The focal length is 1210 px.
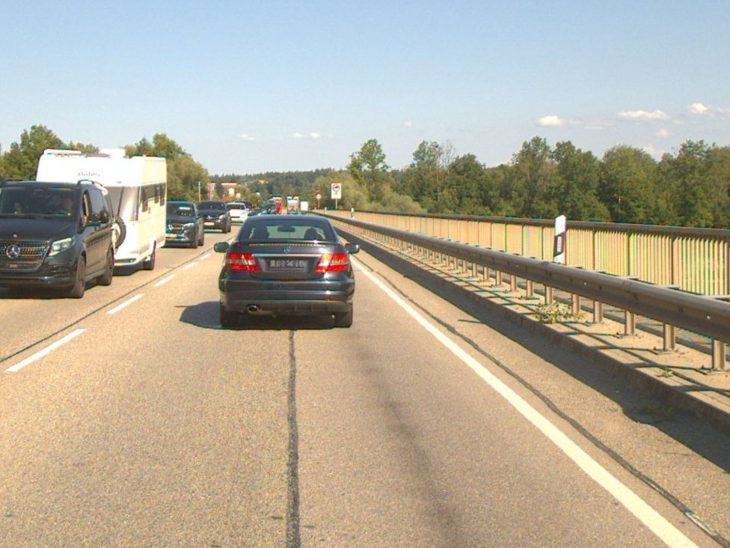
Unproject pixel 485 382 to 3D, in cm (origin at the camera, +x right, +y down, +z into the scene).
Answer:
(100, 86, 1022)

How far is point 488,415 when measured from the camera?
8556 mm

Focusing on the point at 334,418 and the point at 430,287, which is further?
the point at 430,287

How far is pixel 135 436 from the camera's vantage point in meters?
7.92

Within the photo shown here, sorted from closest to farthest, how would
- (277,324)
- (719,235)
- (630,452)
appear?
(630,452)
(719,235)
(277,324)

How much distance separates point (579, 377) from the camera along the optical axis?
10.4m

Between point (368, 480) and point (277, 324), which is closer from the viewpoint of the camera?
point (368, 480)

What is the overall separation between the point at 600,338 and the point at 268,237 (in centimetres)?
412

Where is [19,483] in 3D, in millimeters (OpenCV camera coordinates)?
(-1854, 1071, 6472)

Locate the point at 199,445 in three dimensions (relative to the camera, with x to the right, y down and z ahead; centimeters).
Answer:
(-102, 101, 749)

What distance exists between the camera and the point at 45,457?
718 centimetres

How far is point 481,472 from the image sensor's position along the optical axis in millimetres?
6969

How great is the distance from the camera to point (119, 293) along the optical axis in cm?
2010

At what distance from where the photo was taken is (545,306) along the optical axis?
50.7 feet

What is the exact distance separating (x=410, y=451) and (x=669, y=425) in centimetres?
200

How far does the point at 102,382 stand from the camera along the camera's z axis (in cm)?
1005

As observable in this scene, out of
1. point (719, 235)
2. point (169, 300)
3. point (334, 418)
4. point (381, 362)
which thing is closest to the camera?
point (334, 418)

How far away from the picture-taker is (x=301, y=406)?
8796 mm

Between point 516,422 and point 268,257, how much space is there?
6.39 m

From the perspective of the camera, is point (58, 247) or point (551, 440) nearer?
point (551, 440)

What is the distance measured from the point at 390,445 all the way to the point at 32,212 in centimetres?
1382

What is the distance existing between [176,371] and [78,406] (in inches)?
75.3

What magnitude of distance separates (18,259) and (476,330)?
8.53 m
